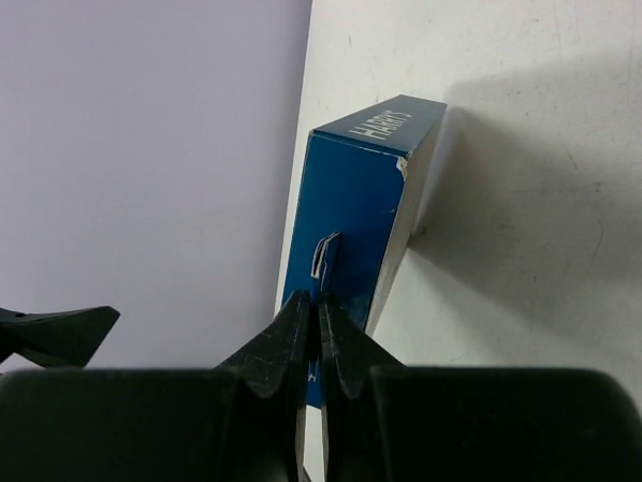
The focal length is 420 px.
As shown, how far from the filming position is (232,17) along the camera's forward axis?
0.697 metres

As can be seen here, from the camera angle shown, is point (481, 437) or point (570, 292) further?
point (570, 292)

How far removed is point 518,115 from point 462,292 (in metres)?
0.112

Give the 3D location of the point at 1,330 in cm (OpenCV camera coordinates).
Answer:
(-24.6, 6.9, 31.8)

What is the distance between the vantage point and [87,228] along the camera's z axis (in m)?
0.642

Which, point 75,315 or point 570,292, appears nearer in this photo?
point 570,292

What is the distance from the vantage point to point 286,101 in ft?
2.417

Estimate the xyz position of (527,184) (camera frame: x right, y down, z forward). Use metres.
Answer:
(0.114, -0.031, 0.233)

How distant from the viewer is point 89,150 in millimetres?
636

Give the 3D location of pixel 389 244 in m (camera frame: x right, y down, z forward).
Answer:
(0.023, 0.001, 0.141)

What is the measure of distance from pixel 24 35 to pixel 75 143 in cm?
16.2

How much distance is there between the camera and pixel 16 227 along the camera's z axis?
1.996ft

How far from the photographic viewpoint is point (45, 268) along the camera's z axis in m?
0.625

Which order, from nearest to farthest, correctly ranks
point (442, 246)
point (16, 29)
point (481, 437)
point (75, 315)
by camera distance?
point (481, 437)
point (442, 246)
point (75, 315)
point (16, 29)

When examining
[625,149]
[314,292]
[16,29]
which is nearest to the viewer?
[314,292]

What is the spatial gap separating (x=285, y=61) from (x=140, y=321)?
50.1cm

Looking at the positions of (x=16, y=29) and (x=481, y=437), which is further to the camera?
(x=16, y=29)

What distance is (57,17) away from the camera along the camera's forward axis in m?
0.610

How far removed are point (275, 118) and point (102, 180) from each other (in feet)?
0.976

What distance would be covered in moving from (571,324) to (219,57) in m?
0.667

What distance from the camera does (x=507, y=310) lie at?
235 millimetres

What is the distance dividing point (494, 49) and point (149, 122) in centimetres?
55.2

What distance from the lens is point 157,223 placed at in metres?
0.676
